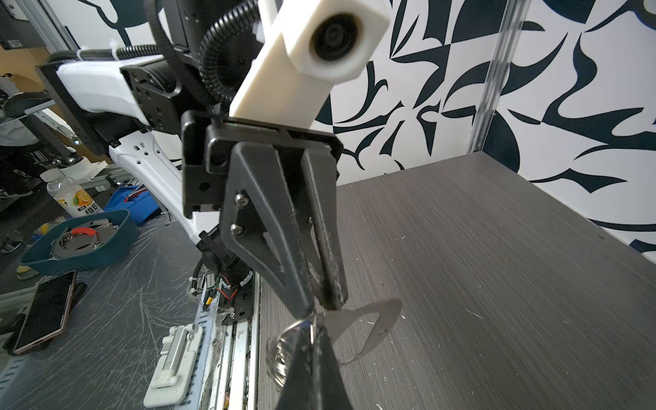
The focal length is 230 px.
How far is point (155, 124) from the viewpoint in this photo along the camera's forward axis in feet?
0.754

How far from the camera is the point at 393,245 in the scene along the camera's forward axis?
1.681 feet

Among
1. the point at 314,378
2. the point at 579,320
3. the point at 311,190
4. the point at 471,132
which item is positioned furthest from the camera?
the point at 471,132

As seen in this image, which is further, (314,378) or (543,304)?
(543,304)

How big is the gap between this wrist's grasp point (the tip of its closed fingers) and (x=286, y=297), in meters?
0.020

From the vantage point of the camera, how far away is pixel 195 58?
15.7 centimetres

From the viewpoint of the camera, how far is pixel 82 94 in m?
0.303

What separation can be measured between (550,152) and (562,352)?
0.458 m

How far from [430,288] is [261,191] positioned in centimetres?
43.1

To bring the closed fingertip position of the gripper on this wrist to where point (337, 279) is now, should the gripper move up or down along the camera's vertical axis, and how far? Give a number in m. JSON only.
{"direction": "up", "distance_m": 0.019}

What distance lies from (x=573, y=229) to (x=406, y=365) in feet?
1.498

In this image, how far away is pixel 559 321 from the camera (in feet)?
1.183

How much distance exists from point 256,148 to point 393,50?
63.2cm

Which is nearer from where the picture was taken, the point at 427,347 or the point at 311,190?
the point at 311,190

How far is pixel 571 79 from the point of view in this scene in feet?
1.637

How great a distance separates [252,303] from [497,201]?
0.615 meters

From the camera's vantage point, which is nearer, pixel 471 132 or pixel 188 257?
pixel 188 257

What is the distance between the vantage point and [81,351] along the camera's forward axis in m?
0.440

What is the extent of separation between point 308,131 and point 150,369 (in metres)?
0.483

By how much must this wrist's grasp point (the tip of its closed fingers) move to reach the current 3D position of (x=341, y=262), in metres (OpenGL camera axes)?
(0.015, 0.025, -0.017)

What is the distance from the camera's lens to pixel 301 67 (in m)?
0.094

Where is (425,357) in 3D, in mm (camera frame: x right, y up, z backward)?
(173, -216, -351)

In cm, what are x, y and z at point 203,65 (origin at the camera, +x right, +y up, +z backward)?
(-6.8, 8.3, -14.3)

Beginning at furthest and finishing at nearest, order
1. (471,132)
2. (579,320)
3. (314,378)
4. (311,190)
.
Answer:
(471,132) → (579,320) → (311,190) → (314,378)

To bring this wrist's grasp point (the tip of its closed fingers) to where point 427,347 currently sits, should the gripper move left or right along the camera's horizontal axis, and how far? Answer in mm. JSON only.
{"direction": "right", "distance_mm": 182}

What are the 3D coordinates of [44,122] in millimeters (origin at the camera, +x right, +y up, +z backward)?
(-1024, 307, -875)

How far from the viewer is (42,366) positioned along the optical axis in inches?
16.96
